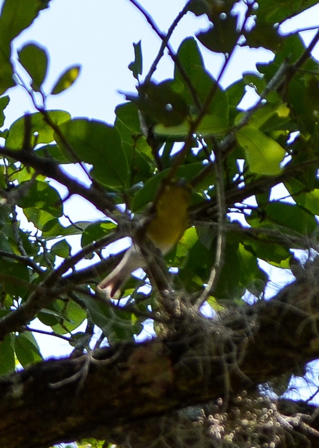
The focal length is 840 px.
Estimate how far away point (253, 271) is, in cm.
84.0
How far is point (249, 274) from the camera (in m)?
0.84
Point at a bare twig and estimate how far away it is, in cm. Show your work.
Position in the image: (220, 233)
Edge pixels: (199, 308), (217, 149)
Span in the image = sqrt((217 - 199)^2 + (308 - 149)^2) = 160 px
Physical span: about 12.6 cm
Depth = focal length * physical span / span in the image = 840 * 12.6 / 160 = 66.2 cm
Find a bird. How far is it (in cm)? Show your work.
Position in the image: (154, 230)
Edge pixels: (107, 296), (188, 185)
Span in the image = sqrt((188 - 107)^2 + (296 - 185)^2) = 137 px
Physical span: about 12.3 cm
Depth = focal length * physical span / span in the image = 840 * 12.3 / 137 = 75.4 cm
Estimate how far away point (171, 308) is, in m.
0.66
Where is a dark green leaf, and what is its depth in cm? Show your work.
Position in the image: (98, 149)
Edge pixels: (70, 121), (127, 181)
Span in the image = sqrt((127 - 70)^2 + (181 - 121)^2) = 83 px
Physical span: about 7.1 cm
Depth = focal length * physical span / span in the image = 840 * 7.1 / 83 = 71.9 cm
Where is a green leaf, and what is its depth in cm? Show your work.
Position in the image: (200, 83)
Edge pixels: (180, 45), (223, 126)
Span in the image = sqrt((223 - 180)^2 + (126 - 45)^2) = 92 px
Physical span: about 7.6 cm
Depth = focal length * physical span / span in the image = 840 * 7.6 / 92 = 69.4 cm
